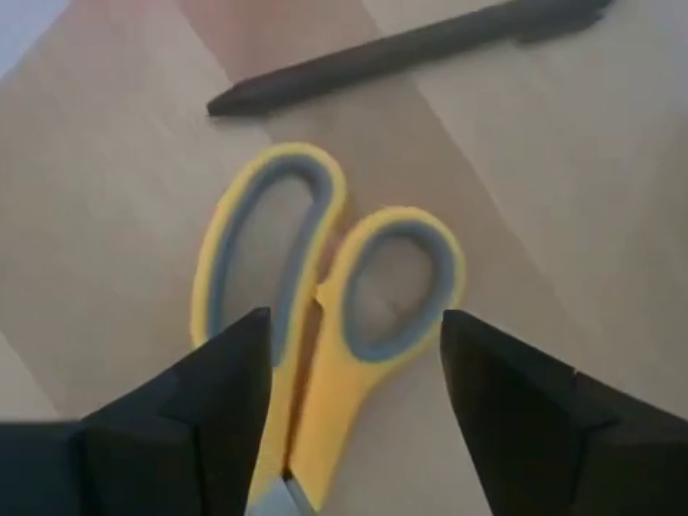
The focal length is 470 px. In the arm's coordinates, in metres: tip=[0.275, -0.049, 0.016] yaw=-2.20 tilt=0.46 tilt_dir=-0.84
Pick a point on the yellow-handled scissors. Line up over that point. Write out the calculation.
Yellow-handled scissors: pixel (337, 379)
Spot straight below the gripper: (345, 330)
Offset right in the image: about -0.001 m
Offset up in the image: about -0.013 m
Image right, in the arm's axes = (cos(yaw), sin(yaw)) = (cos(-2.20), sin(-2.20)) = (-0.589, -0.808)
Image up, in the arm's axes = (-sin(yaw), cos(yaw)) = (0.808, -0.589)
Move = offset right * image right + offset up * image up = -0.001 * (-0.589, -0.808) + (-0.013) * (0.808, -0.589) = (-0.010, 0.008) m
New position = tip + move = (0.275, -0.049) + (-0.010, 0.008) = (0.265, -0.041) m
Length of the move = sqrt((-0.010)^2 + 0.008^2) = 0.013 m
Already lined up (within 0.02 m)? 0.013 < 0.02, so yes
